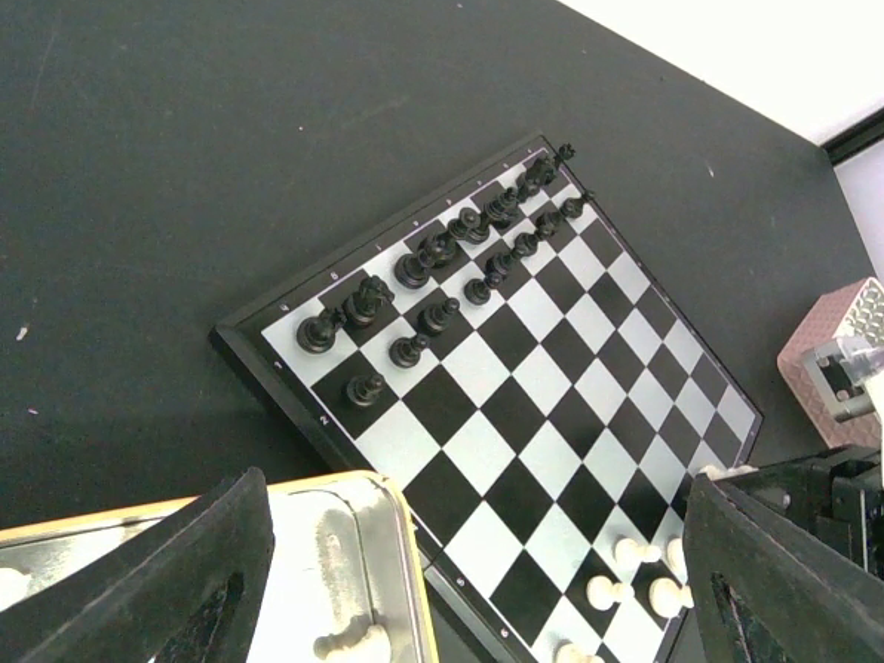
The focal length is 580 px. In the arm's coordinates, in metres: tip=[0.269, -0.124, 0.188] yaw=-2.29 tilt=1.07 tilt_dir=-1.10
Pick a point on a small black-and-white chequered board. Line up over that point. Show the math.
Small black-and-white chequered board: at (552, 429)
Spot straight below the gripper: (230, 576)
Gap right in the picture ~ 0.153 m
Gap up in the picture ~ 0.082 m
Picture right, in the arm's axes = (cos(yaw), sin(yaw)) = (cos(-2.29), sin(-2.29)) = (-0.659, -0.752)
Picture up, in the arm's axes = (-sin(yaw), cos(yaw)) = (0.752, -0.659)
Move = gap right * picture right + gap up * picture up = 0.153 * (-0.659, -0.752) + 0.082 * (0.752, -0.659) = (-0.039, -0.169) m
Goal = tip + move = (0.269, -0.124) + (-0.039, -0.169) = (0.230, -0.293) m
Distance to move = sqrt((-0.039)**2 + (-0.169)**2) = 0.173 m
Lined up to begin with (within 0.02 m)? 0.173 >= 0.02, so no
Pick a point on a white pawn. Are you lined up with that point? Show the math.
White pawn: at (671, 596)
Spot straight below the gripper: (230, 576)
Gap right in the picture ~ 0.221 m
Gap up in the picture ~ -0.002 m
Picture right, in the arm's axes = (cos(yaw), sin(yaw)) = (cos(-2.29), sin(-2.29)) = (-0.659, -0.752)
Picture up, in the arm's axes = (-sin(yaw), cos(yaw)) = (0.752, -0.659)
Move = gap right * picture right + gap up * picture up = 0.221 * (-0.659, -0.752) + (-0.002) * (0.752, -0.659) = (-0.147, -0.165) m
Goal = tip + move = (0.269, -0.124) + (-0.147, -0.165) = (0.122, -0.289) m
Distance to move = sqrt((-0.147)**2 + (-0.165)**2) = 0.221 m
Lined up (within 0.02 m)? 0.221 >= 0.02, so no
